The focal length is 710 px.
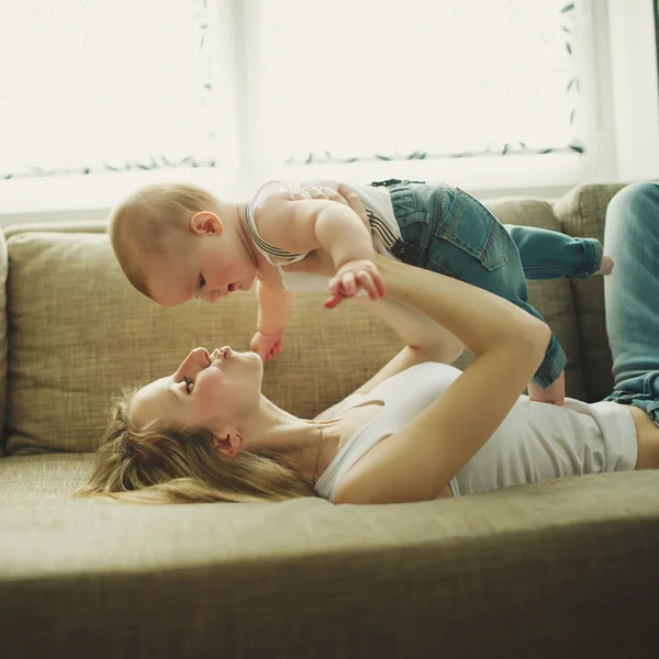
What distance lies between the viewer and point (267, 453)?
127 centimetres

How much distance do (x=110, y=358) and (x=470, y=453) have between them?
3.21 feet

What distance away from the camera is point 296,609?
2.33ft

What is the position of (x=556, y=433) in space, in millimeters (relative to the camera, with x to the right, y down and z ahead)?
(392, 179, 1219)

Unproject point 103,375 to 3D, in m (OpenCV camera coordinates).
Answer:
(-0.53, 0.11, 1.64)

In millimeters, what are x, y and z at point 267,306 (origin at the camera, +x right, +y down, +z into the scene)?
(-129, -47, 1463)

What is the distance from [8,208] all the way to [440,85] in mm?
1512

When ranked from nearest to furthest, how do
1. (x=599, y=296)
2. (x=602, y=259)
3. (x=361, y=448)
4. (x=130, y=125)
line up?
(x=361, y=448)
(x=602, y=259)
(x=599, y=296)
(x=130, y=125)

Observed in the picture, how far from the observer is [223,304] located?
1676mm

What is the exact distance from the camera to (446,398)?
0.99 m

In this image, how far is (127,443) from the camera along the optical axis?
1243mm

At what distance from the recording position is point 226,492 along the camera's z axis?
1130mm

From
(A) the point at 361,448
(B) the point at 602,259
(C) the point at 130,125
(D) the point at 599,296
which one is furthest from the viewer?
(C) the point at 130,125

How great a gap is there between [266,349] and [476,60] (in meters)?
1.46

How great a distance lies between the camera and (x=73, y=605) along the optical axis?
27.2 inches

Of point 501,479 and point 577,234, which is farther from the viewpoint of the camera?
point 577,234

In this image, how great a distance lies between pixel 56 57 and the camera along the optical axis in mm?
2334

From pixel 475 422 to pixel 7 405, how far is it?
3.99 feet

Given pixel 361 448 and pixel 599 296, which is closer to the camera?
pixel 361 448

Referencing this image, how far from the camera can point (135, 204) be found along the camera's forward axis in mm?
1110

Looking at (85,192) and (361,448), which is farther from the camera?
(85,192)

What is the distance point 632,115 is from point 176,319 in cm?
176

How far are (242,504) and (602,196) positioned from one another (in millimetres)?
1293
